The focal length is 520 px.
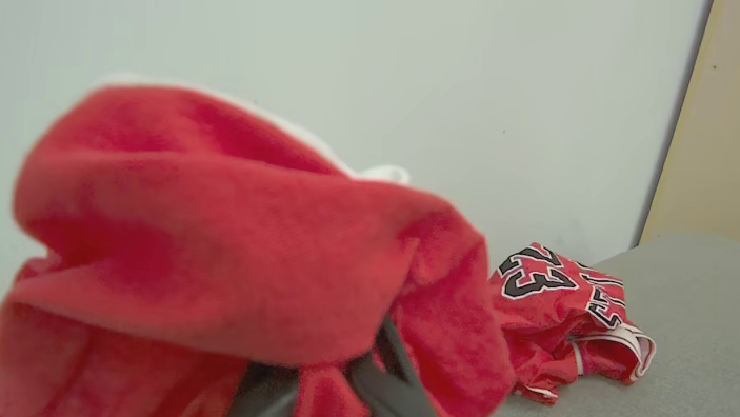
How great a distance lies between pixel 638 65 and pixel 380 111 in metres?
0.865

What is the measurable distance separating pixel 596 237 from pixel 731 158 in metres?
0.418

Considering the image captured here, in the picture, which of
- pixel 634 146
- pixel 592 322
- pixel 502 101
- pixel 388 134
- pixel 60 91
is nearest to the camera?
pixel 60 91

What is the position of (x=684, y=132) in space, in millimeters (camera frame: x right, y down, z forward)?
(866, -211, 1534)

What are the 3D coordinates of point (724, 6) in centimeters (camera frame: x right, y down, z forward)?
(90.7, -51.9, 142.7)

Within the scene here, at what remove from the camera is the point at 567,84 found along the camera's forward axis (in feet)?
3.606

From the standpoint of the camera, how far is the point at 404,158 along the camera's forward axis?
817 millimetres

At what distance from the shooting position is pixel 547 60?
1021 mm

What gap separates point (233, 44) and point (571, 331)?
46.6 centimetres

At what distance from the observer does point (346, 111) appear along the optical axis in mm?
706

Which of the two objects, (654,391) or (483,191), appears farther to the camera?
(483,191)

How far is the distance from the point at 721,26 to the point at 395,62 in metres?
1.145

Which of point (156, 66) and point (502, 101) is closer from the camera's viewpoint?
point (156, 66)

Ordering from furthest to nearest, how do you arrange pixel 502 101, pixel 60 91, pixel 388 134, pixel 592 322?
pixel 502 101
pixel 388 134
pixel 592 322
pixel 60 91

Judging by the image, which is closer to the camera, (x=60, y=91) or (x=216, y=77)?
(x=60, y=91)

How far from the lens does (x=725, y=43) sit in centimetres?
143.7

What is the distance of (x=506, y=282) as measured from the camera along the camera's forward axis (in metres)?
0.562

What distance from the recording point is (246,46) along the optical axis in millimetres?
576

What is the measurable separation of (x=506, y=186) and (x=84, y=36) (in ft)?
2.628

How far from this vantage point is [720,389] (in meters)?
0.565

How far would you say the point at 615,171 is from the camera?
1397 mm

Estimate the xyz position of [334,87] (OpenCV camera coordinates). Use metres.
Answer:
(-0.050, -0.158, 0.683)

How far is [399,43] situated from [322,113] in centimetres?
16.1
